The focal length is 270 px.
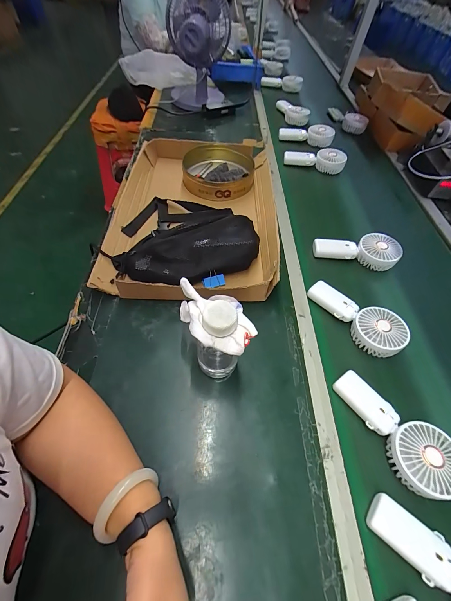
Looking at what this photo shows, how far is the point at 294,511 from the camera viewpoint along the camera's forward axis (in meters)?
0.33

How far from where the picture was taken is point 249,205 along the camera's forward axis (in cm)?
68.6

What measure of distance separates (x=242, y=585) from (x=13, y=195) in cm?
200.0

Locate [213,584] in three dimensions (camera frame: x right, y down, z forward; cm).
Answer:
(-1.3, 31.2, 29.1)

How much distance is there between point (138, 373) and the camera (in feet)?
1.40

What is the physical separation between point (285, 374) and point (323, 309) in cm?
16.6

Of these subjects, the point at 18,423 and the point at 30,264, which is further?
the point at 30,264

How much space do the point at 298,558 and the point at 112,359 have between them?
359 mm

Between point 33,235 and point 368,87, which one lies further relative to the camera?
point 33,235

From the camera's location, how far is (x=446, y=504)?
35.2 centimetres

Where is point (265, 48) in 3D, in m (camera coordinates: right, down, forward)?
(0.205, -1.290, 1.356)

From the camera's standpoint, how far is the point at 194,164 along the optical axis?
0.74 m

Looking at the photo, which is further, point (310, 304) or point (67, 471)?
point (310, 304)

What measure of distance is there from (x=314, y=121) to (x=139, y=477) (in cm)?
118.2

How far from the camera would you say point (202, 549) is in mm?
307

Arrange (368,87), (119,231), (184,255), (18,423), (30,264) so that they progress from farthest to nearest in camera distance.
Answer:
1. (30,264)
2. (368,87)
3. (119,231)
4. (184,255)
5. (18,423)

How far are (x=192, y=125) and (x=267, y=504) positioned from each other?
37.69 inches

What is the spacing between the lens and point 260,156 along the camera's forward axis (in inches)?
29.38

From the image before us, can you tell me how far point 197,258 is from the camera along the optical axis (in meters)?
0.50

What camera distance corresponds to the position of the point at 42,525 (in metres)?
0.31

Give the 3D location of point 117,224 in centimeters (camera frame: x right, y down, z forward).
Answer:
(-23.6, -16.6, 57.9)

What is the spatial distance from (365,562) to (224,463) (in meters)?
0.19

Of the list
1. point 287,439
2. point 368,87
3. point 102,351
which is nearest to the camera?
point 287,439
